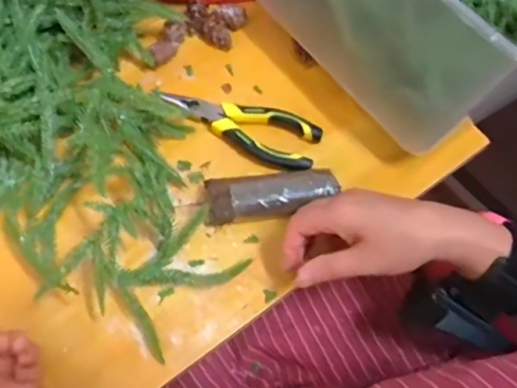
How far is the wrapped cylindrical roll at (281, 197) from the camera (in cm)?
47.3
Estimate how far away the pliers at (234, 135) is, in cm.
51.0
